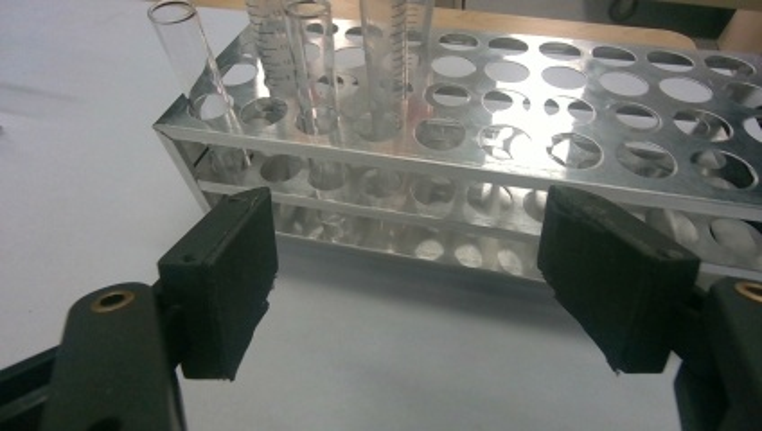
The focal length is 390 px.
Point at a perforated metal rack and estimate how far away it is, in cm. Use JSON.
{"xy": [622, 121], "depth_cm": 15.1}
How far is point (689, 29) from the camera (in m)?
1.749
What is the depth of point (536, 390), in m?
0.154
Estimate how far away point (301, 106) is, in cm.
15.5
